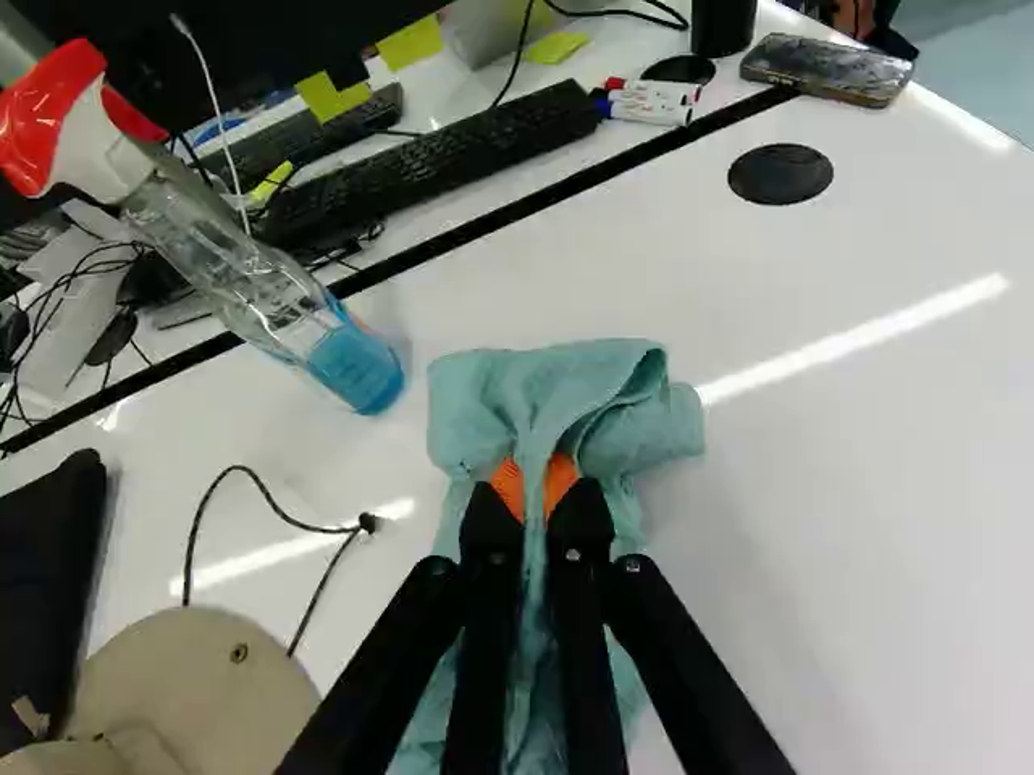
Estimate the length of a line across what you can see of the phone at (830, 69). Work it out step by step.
Actual size ≈ 16.4 cm
Opposite edges: (749, 52), (904, 86)
Size in the image = √((904 - 749)² + (86 - 52)²) = 159 px
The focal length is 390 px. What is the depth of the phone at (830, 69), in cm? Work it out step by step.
Distance = focal length · actual size / size in the image = 390 · 16.4 / 159 = 40.2 cm
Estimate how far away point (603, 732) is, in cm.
8.1
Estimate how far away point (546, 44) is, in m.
0.59
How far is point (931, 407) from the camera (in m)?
0.25
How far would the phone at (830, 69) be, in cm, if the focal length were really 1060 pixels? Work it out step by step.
Distance = focal length · actual size / size in the image = 1060 · 16.4 / 159 = 109.3 cm
